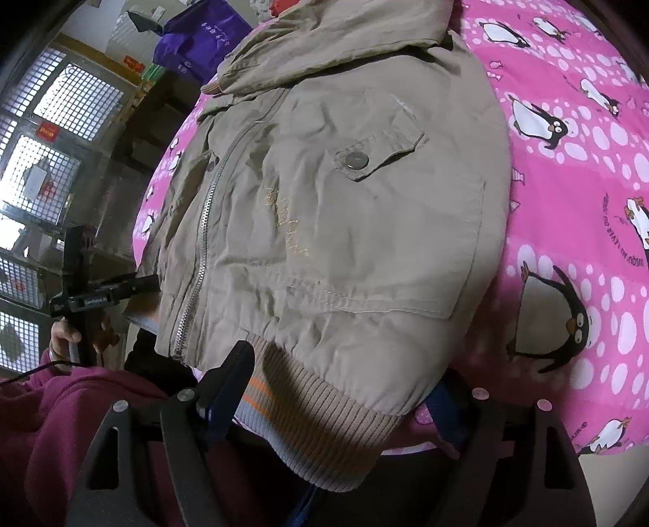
I'd like the distance from the camera to the spot at column 497, row 241. Tell me briefly. 12.0cm from the camera.
Taking the spot at column 448, row 429 as the reference, how far behind it is the spot at column 185, row 144 in depth? Tell me briefly. Around 36.8cm, I think.
the depth at the spot at column 150, row 172? Tell me briefly. 192.3cm or so.
